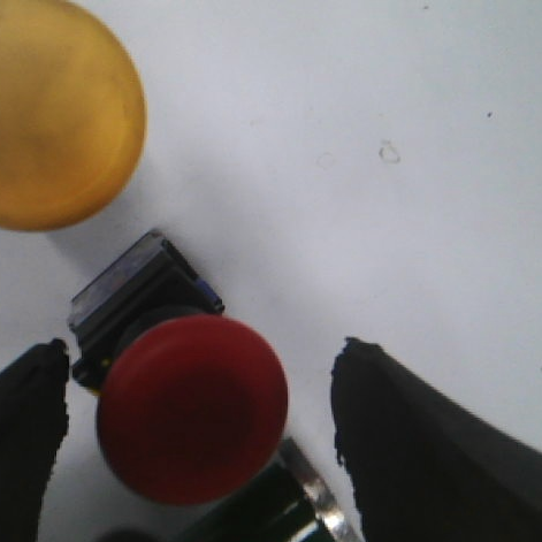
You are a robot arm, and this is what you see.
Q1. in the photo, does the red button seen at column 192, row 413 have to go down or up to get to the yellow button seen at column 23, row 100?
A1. up

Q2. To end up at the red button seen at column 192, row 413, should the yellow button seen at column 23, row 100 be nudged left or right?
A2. right

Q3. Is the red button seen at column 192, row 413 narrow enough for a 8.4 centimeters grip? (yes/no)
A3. yes

